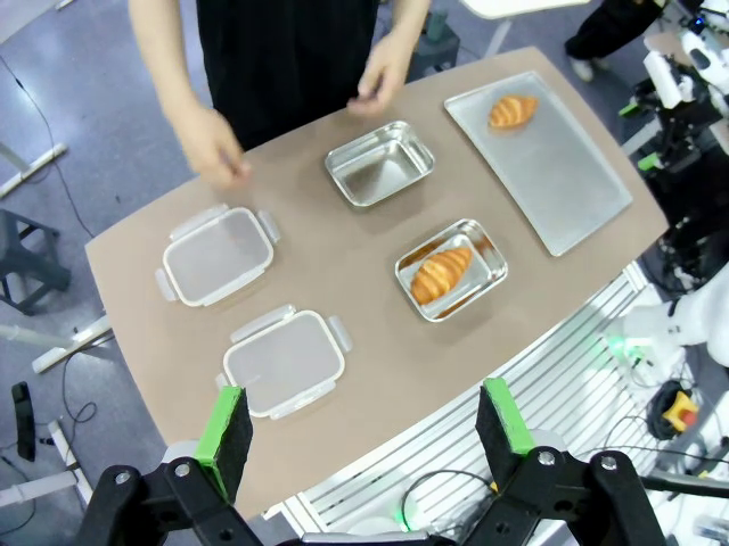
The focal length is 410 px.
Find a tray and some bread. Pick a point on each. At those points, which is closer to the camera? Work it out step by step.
Tray: at (548, 162), depth ≈ 83.3 cm
Bread: at (441, 272), depth ≈ 69.1 cm
Comparison: 69.1 < 83.3
Closer to the camera: bread
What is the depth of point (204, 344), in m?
0.669
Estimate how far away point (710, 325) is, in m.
0.621
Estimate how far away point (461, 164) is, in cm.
80.6
